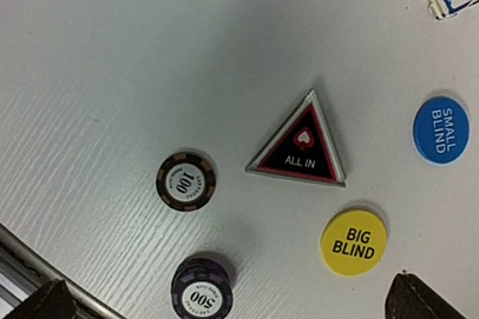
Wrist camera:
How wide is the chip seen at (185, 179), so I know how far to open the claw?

about 1.6 in

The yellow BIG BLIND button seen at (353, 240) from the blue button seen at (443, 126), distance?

about 4.3 in

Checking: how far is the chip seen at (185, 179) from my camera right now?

about 10.5 in

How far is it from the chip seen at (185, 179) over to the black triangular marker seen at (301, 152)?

about 3.1 in

